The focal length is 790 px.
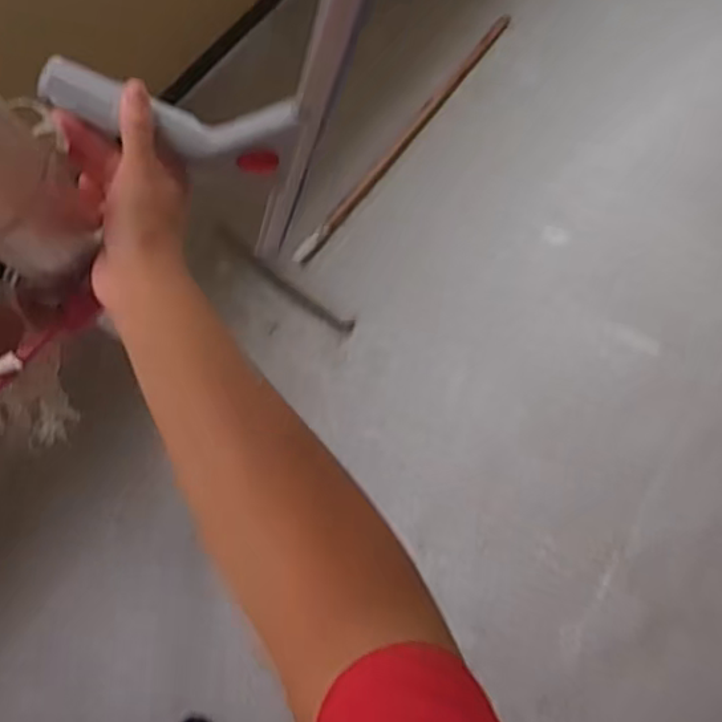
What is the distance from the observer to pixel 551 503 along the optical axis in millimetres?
1895

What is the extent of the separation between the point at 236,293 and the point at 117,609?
675 mm

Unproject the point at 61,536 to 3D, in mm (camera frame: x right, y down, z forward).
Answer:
(-570, 332, 1440)

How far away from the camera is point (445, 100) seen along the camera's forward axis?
6.964 ft

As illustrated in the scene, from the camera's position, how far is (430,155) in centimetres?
205.5

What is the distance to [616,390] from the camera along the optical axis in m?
1.961

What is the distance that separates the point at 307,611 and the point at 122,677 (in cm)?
117.1

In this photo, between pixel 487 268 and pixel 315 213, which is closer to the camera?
pixel 315 213

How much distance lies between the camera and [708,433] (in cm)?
208.3

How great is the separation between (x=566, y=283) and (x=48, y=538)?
4.412ft

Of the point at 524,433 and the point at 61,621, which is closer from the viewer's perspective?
the point at 61,621

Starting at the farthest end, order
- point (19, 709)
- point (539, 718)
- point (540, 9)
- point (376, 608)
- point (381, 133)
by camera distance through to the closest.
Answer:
1. point (540, 9)
2. point (381, 133)
3. point (539, 718)
4. point (19, 709)
5. point (376, 608)

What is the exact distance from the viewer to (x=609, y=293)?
204.5 centimetres

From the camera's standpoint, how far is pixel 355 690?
0.350 metres

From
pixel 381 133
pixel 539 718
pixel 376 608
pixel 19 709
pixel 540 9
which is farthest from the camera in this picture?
pixel 540 9

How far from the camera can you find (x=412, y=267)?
1.983 m

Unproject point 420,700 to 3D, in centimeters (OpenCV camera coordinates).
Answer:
(2.0, 13.2, 32.8)

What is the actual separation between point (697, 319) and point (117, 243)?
2021 mm

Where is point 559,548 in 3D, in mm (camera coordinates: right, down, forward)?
(412, 401, 1858)

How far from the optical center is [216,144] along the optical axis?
471 mm

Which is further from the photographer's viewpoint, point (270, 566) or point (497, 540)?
point (497, 540)

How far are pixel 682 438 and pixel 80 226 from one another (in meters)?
1.874

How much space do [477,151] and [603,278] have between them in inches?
17.43
